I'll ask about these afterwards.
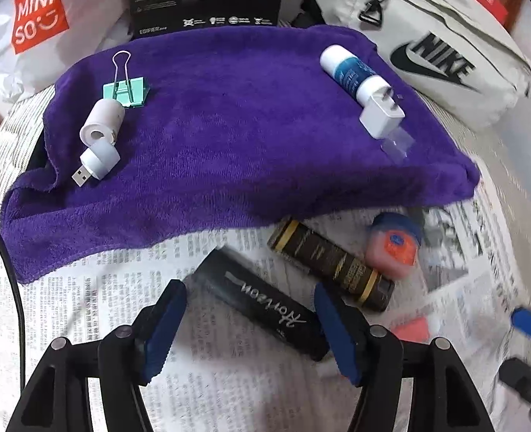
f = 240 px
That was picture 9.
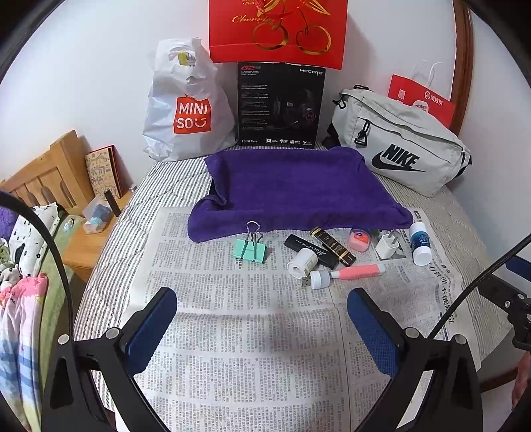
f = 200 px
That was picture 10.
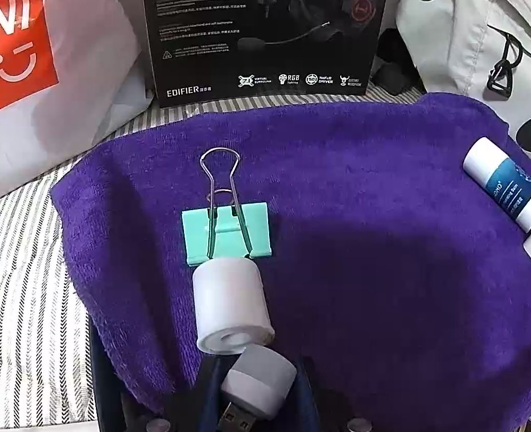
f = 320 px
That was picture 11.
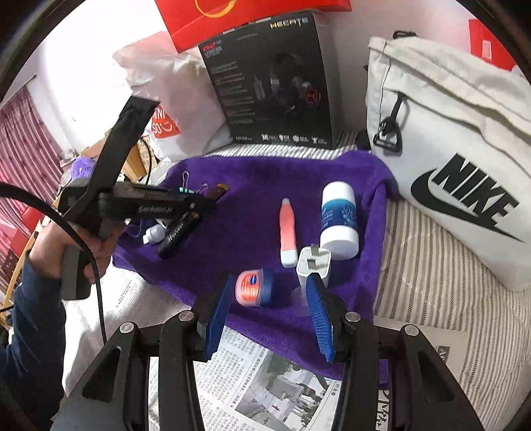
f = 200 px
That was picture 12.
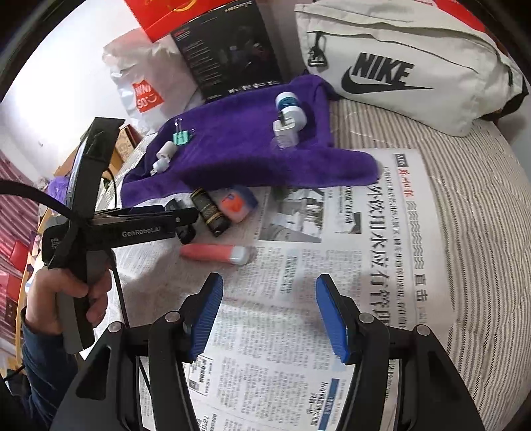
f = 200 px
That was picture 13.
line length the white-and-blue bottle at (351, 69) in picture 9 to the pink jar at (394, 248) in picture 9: 16 centimetres
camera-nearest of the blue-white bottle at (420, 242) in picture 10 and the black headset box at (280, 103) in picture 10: The blue-white bottle
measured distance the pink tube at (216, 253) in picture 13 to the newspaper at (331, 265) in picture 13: 11 centimetres
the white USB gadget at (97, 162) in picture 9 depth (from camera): 12 centimetres
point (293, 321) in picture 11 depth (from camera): 13 centimetres
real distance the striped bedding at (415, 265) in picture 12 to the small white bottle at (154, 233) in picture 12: 32 centimetres
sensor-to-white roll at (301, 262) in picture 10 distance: 25 centimetres
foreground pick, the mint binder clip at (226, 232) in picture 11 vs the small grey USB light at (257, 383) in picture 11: The small grey USB light
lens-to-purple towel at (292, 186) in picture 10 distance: 39 centimetres
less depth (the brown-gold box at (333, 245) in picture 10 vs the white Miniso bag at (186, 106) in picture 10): The brown-gold box
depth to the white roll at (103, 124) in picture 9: 13 centimetres
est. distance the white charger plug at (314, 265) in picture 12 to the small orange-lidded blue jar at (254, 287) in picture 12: 5 centimetres
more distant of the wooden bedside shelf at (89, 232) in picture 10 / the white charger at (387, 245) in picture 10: The wooden bedside shelf
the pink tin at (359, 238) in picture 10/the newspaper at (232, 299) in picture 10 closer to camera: The newspaper
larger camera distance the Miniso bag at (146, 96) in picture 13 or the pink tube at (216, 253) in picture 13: The Miniso bag
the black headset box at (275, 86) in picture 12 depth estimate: 27 centimetres
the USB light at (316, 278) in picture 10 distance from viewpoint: 24 centimetres
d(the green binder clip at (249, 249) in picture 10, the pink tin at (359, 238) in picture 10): 16 centimetres
